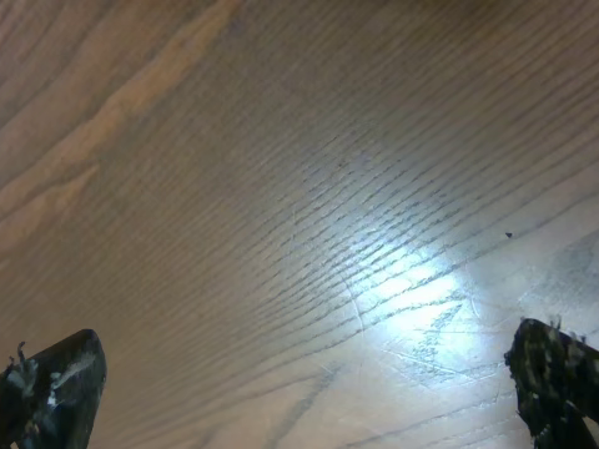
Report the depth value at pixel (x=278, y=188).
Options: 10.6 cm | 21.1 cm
21.1 cm
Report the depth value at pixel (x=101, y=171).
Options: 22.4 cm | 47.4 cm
22.4 cm
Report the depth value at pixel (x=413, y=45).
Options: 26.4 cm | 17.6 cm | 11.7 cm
17.6 cm
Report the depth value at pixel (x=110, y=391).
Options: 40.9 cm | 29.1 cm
29.1 cm
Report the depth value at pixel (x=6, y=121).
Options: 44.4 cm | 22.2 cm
22.2 cm
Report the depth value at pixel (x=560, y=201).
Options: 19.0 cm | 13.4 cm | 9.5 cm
19.0 cm
